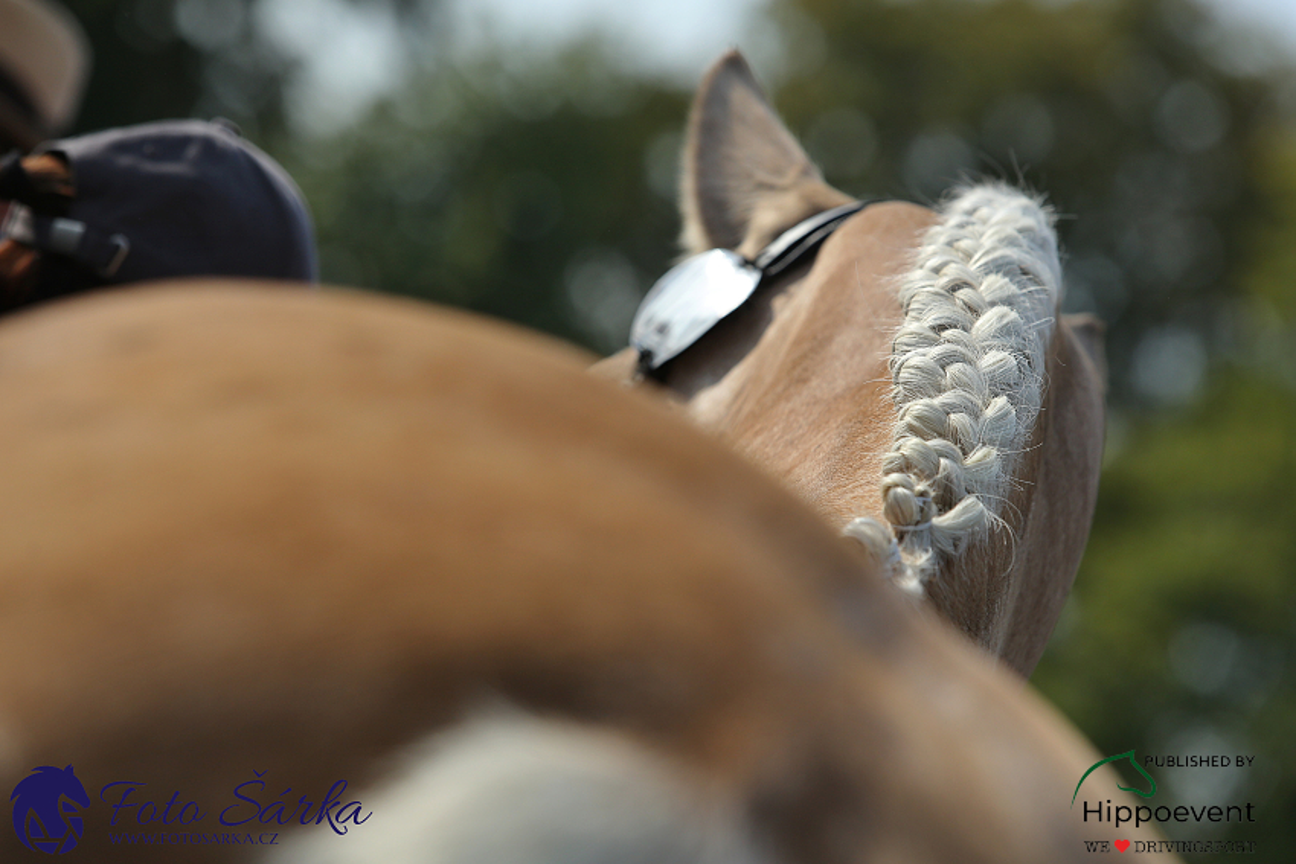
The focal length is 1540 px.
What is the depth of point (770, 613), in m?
0.649
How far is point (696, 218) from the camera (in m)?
1.484
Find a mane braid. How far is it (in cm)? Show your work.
Pixel: (964, 375)
Edges: (912, 592), (1007, 186)
Size in pixels = sqrt((1007 - 912)^2 + (592 - 186)^2) = 417 px
True size: about 28.1 cm
Distance from the camera = focal length * true size / size in pixels = 1540 * 28.1 / 417 = 103.8 cm
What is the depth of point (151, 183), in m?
1.179
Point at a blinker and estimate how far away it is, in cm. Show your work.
Pixel: (718, 287)
Edges: (630, 342), (862, 201)
Size in pixels = sqrt((862 - 630)^2 + (342 - 201)^2) = 271 px
True size: about 23.5 cm
Distance from the camera = focal length * true size / size in pixels = 1540 * 23.5 / 271 = 133.5 cm
